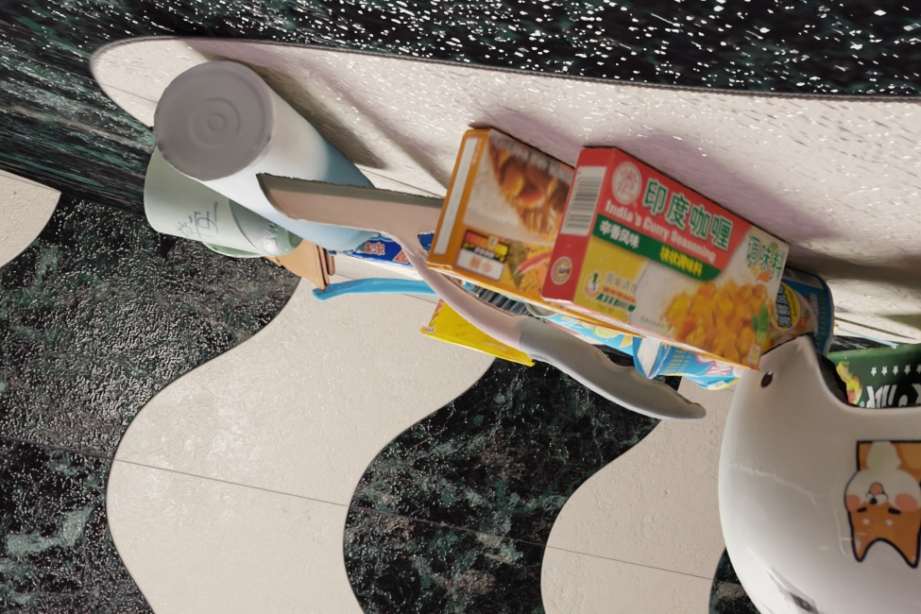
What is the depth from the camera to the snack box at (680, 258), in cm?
45.7
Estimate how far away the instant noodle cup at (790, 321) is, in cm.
56.3
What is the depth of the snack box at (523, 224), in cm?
48.0
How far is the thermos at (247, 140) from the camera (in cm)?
54.1
